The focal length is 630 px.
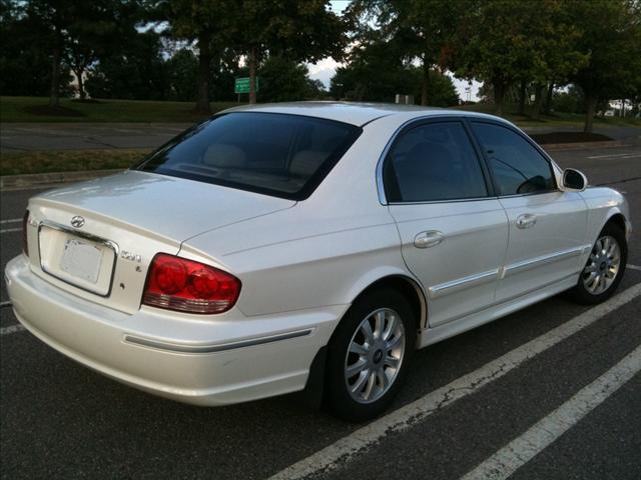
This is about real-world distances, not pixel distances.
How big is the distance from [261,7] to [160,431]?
23.9 m

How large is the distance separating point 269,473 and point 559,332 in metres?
2.57

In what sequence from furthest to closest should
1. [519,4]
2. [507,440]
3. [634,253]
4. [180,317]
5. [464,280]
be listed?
[519,4], [634,253], [464,280], [507,440], [180,317]

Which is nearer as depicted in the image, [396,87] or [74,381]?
[74,381]

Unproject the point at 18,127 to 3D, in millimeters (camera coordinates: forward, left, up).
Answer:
(22078, 10650, 3974)

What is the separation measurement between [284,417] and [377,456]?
549 millimetres

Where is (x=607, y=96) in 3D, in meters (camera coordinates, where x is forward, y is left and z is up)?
(26.55, -12.17, 6.10)

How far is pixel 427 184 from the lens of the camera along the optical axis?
3.40 metres

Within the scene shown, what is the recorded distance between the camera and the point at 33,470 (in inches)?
103

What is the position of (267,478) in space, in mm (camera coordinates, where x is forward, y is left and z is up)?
(2615, 220, -998)

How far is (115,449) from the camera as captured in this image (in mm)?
2785

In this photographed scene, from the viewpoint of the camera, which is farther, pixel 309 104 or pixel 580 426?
pixel 309 104

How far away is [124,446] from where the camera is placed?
2.81 meters

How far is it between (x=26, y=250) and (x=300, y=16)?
24223 millimetres

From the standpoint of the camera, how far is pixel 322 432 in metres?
3.00

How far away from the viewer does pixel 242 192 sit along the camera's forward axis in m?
2.94

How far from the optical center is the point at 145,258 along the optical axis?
8.27 ft

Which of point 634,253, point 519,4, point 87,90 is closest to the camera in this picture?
point 634,253

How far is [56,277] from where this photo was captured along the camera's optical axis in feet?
9.52

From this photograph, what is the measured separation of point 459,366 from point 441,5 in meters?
21.5

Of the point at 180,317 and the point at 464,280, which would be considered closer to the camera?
the point at 180,317

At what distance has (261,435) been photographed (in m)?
2.95

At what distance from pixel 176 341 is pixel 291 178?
1.01m
